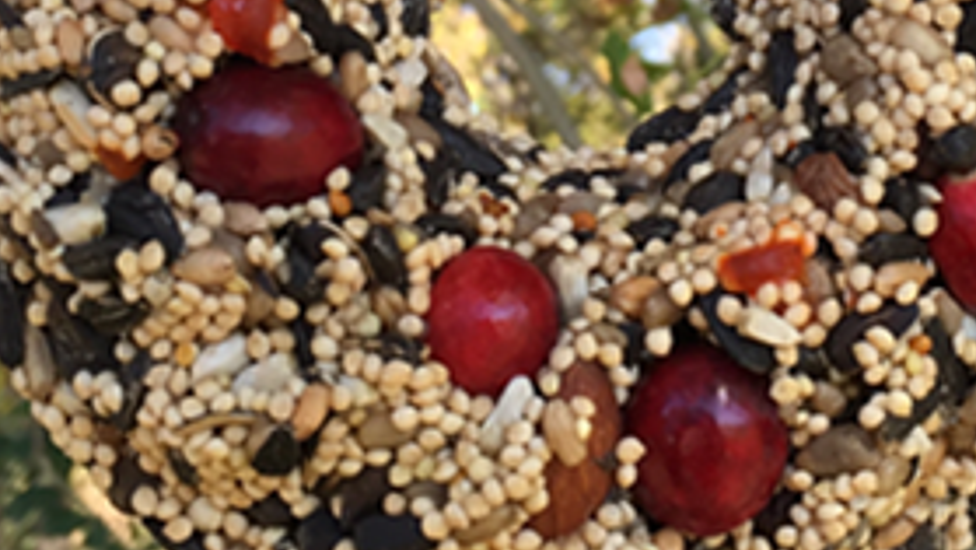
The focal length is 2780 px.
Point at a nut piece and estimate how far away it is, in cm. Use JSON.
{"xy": [592, 464], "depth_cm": 36.3}
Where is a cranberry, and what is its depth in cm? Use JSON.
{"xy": [704, 443], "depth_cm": 36.3}
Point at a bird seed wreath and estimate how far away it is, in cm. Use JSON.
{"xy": [474, 260], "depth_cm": 36.7}
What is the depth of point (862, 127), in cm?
37.3
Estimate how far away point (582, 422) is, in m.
0.36
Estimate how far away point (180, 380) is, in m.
0.36
